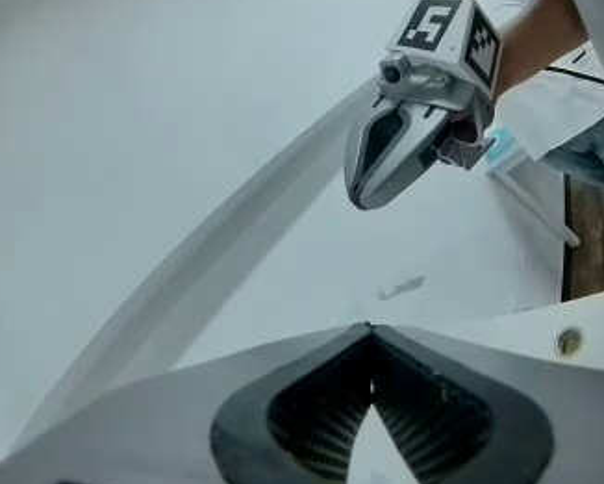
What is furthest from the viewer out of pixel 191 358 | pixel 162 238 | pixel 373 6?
pixel 373 6

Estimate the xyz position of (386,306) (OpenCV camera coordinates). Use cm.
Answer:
(20.8, 17.1, 69.8)

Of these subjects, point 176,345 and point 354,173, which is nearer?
point 354,173

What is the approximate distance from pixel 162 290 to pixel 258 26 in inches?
38.40

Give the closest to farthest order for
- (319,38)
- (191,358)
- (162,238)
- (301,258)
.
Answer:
(162,238), (191,358), (301,258), (319,38)

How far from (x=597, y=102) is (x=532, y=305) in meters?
0.861

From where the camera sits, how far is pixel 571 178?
1.323m

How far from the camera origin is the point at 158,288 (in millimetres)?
732

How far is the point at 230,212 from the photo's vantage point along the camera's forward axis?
81.6cm

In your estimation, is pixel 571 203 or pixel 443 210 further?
pixel 571 203

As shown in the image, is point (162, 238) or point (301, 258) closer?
point (162, 238)

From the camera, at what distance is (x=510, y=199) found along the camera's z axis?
111.2 centimetres

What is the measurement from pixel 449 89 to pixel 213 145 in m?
0.647

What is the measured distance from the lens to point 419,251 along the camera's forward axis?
929mm

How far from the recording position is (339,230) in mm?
903

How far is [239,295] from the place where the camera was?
78.9cm

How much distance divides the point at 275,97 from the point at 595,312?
959mm

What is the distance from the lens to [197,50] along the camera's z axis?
805 mm

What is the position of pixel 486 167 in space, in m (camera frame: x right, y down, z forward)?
(0.902, -0.344, 1.144)

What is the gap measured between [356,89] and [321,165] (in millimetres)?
319

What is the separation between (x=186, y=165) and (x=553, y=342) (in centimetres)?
87.2

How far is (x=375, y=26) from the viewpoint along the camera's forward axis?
3.623 ft

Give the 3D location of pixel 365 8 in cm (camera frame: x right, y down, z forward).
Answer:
(28.9, -125.7, 115.6)
